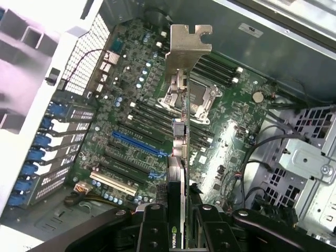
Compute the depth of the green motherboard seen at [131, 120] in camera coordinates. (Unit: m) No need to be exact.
0.37 m
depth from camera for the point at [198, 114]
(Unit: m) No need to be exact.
0.37 m
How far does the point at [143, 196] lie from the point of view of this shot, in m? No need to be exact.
0.37 m
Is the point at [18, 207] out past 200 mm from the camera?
Yes
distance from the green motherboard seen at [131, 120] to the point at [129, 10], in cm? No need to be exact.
17 cm
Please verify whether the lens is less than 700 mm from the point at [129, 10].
Yes
